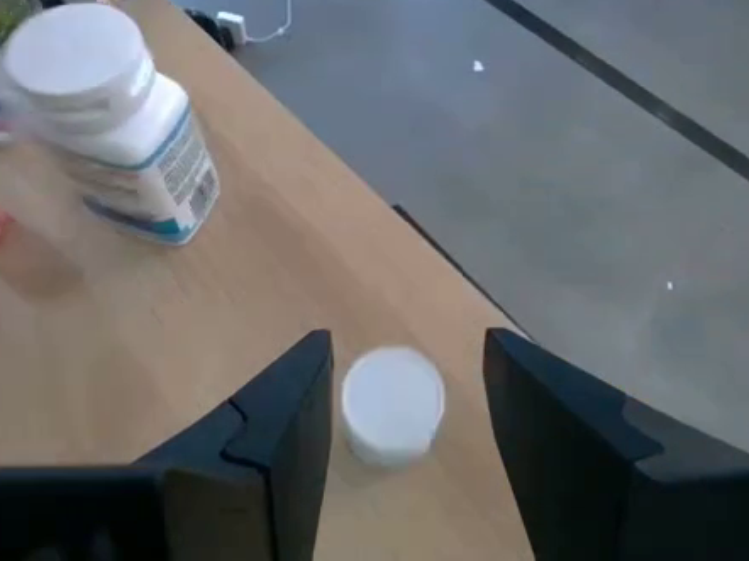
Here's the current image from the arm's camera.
To widen the gap between the white bottle located at (x=114, y=121) and the white cap located at (x=393, y=385) by moving only the white bottle located at (x=114, y=121), should it be shoved left or right in the image? left
Which side of the white cap located at (x=393, y=385), right or left in the image, would need padding to protect it from a sideways knock against the white bottle located at (x=114, y=121)? left
A curtain is raised over the photo from its bottom edge. Which of the white bottle located at (x=114, y=121) or the white cap located at (x=393, y=385) gets covered first? the white cap
